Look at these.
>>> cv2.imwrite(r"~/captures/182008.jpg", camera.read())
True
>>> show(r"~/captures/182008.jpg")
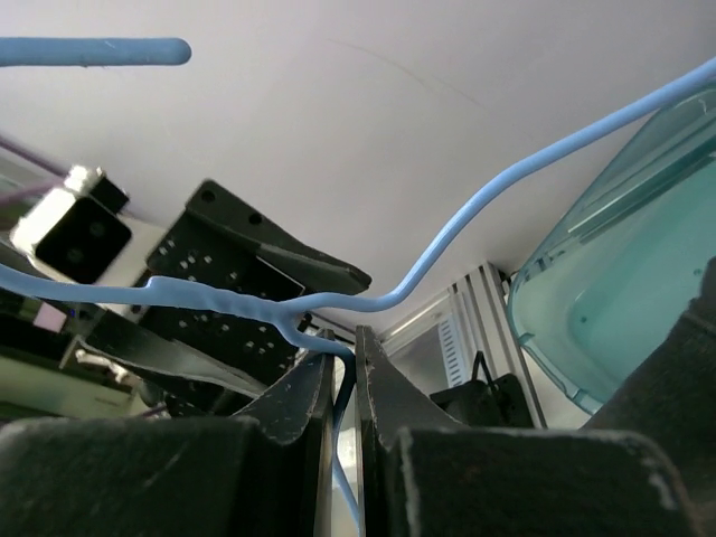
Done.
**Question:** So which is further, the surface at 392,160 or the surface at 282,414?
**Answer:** surface at 392,160

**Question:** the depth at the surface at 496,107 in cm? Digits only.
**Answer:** 54.4

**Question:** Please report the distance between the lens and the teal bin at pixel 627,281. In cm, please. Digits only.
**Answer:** 53.9

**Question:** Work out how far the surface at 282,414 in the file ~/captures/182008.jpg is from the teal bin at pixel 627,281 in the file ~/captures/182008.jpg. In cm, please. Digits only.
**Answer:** 57.9

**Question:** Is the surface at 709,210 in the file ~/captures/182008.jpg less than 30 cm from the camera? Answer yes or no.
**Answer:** no

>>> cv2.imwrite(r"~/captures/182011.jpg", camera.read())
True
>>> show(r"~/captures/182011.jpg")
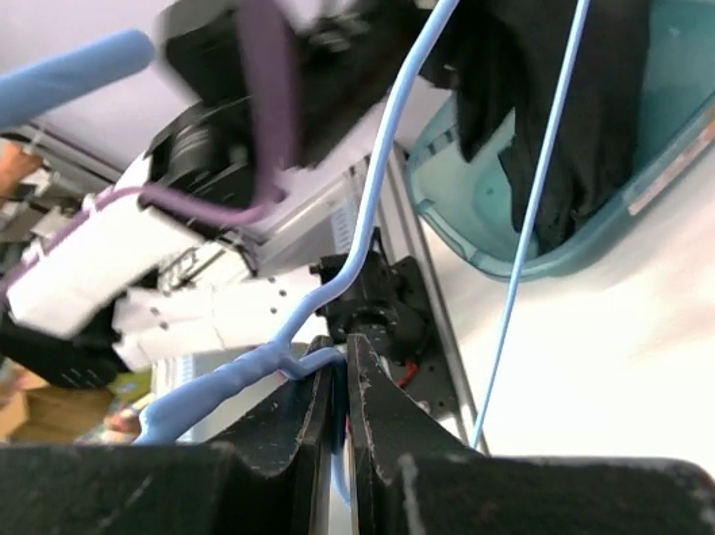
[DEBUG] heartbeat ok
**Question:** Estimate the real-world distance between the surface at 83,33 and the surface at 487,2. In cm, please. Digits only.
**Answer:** 47.7

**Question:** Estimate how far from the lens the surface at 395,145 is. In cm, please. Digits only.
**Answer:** 76.1

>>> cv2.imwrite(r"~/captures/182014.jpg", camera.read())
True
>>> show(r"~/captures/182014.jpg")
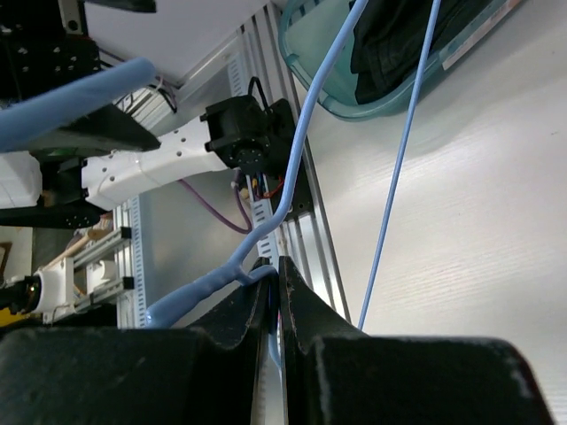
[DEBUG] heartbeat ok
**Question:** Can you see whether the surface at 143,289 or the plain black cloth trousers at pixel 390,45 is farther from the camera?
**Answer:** surface at 143,289

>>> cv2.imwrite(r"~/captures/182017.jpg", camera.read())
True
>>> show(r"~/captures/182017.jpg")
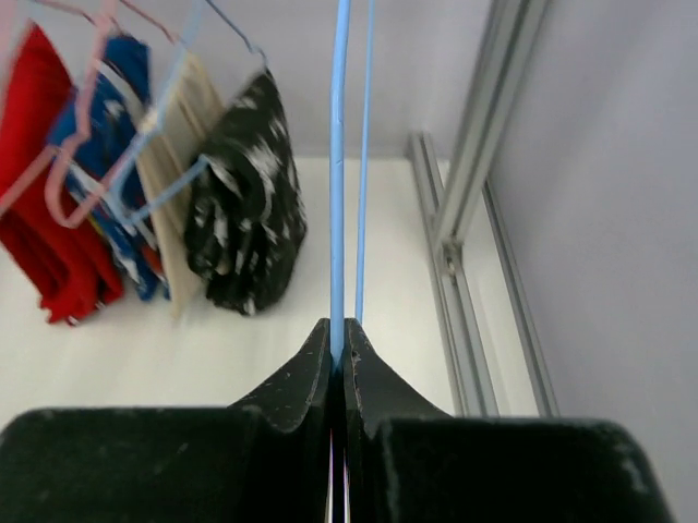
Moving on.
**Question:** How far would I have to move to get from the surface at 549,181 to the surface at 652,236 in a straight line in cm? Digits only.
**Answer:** 22.8

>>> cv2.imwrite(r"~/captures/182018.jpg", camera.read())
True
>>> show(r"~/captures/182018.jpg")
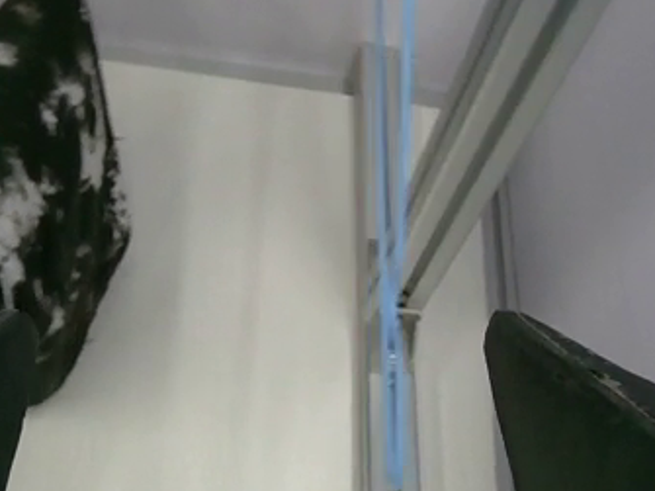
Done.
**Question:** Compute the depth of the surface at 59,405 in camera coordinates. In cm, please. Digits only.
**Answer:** 59.3

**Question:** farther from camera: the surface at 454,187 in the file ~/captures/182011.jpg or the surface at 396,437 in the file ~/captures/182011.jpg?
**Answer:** surface at 454,187 in the file ~/captures/182011.jpg

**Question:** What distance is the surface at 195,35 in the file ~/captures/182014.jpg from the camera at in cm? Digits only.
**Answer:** 66.9

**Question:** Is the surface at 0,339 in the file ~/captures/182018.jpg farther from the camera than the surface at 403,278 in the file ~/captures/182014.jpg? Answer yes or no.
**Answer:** no

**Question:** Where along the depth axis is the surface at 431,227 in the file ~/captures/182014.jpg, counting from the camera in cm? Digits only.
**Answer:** 40.5

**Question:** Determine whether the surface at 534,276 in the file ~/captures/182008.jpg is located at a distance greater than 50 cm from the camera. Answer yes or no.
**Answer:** yes

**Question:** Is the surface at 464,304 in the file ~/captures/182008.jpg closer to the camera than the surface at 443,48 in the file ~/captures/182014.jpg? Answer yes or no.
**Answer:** no

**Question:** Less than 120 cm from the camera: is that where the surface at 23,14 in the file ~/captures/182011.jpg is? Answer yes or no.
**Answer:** yes

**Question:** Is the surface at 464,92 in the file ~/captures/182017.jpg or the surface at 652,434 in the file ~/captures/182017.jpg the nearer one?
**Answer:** surface at 652,434 in the file ~/captures/182017.jpg

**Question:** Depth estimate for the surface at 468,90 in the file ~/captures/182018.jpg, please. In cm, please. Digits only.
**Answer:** 40.8

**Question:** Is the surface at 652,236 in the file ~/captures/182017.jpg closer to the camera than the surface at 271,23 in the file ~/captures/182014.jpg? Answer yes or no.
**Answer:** yes

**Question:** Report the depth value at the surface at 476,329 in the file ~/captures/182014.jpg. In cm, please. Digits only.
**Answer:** 36.2

